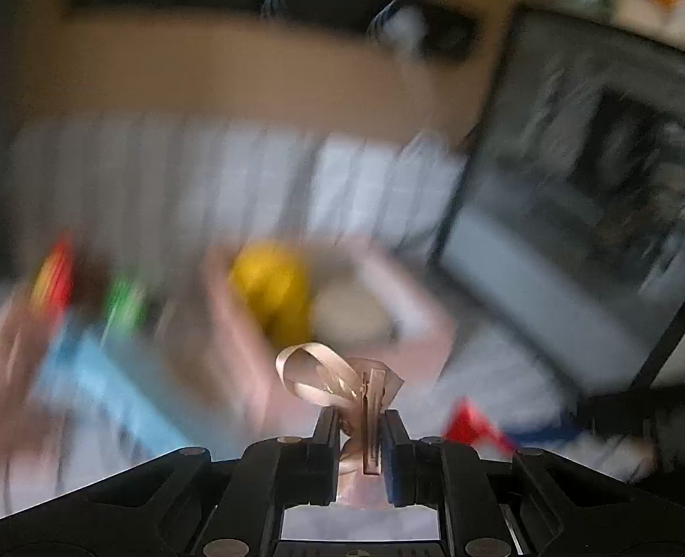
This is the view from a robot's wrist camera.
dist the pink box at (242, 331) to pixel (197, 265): 6 inches
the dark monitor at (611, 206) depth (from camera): 16 inches
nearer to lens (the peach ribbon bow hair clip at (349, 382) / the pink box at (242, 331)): the peach ribbon bow hair clip
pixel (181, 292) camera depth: 19 inches
